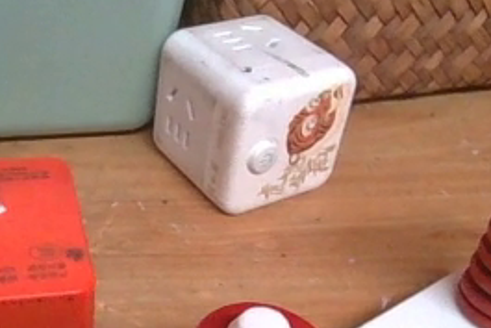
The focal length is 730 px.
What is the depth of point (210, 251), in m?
0.271
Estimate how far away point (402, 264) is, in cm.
27.2
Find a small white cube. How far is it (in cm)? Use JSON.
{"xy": [251, 99], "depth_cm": 25.4}
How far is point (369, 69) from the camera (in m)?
0.346
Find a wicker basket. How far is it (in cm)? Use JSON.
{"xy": [432, 8], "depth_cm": 33.5}
